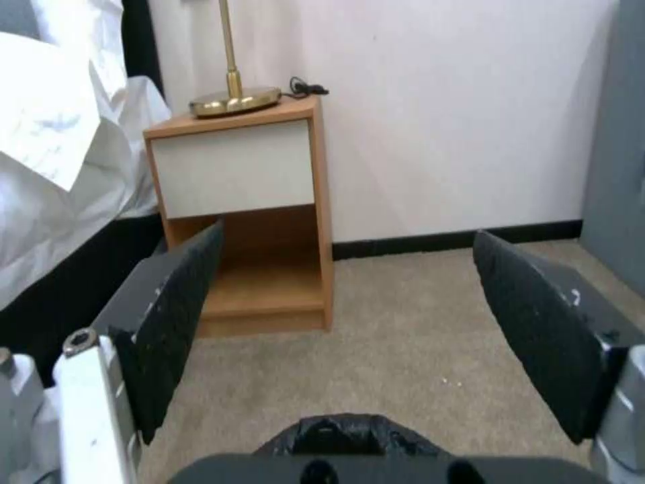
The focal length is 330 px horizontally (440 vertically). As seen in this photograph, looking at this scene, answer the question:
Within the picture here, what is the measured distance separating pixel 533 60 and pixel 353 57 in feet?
1.726

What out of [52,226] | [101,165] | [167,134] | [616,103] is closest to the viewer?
[52,226]

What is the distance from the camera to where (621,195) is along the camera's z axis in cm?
88.7

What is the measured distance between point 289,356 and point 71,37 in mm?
750

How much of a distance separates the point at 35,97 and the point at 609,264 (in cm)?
134.5

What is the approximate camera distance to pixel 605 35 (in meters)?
0.922

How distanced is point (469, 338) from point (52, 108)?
2.913 ft

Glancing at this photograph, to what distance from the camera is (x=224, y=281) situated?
99.3cm

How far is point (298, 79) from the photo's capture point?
101.4cm

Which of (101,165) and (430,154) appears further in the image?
(430,154)

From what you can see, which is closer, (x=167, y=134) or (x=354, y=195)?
(x=167, y=134)

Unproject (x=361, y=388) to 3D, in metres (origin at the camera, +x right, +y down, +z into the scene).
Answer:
(0.088, 0.243, 0.722)

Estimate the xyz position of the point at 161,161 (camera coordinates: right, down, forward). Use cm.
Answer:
(-37.3, -13.9, 76.0)

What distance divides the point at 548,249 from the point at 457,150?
1.279 ft

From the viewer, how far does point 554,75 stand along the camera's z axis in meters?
0.961

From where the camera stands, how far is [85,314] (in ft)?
1.972

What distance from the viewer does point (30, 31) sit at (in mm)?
635

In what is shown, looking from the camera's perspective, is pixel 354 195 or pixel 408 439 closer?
pixel 408 439

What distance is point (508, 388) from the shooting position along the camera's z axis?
2.234ft

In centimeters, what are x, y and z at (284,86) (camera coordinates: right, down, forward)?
(-11.7, -36.3, 102.4)

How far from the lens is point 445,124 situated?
3.350 ft

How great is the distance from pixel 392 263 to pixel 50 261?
89.2 centimetres

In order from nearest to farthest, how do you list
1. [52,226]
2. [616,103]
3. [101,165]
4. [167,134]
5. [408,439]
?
[408,439] → [52,226] → [101,165] → [167,134] → [616,103]
